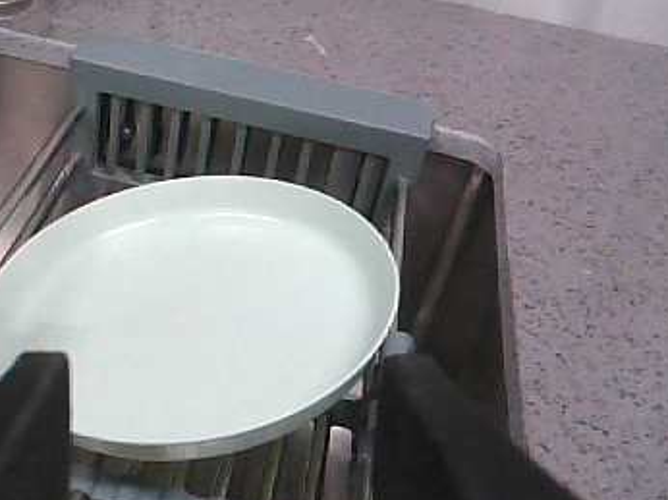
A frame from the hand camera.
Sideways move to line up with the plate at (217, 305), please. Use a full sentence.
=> The horizontal offset in the image from the tool tip to the plate at (217, 305) is 0.3 centimeters to the left.
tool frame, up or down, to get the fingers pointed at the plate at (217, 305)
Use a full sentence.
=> In gripper coordinates, the vertical direction toward the plate at (217, 305) is down.
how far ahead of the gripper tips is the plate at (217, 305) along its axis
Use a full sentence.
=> Ignoring sideways offset, the plate at (217, 305) is ahead of the fingertips along the approach axis by 28.8 centimeters.
